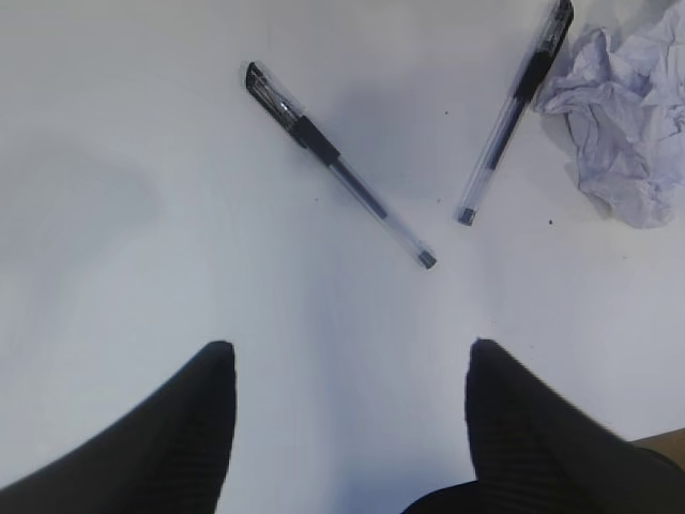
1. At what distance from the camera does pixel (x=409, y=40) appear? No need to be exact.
12 inches
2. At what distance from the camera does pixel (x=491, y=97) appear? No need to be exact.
13 inches
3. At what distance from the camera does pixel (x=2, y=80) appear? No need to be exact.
11 inches
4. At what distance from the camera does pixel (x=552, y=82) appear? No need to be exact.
12 inches
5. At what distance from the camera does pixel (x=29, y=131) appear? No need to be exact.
11 inches
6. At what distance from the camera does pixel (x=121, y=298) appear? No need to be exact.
11 inches
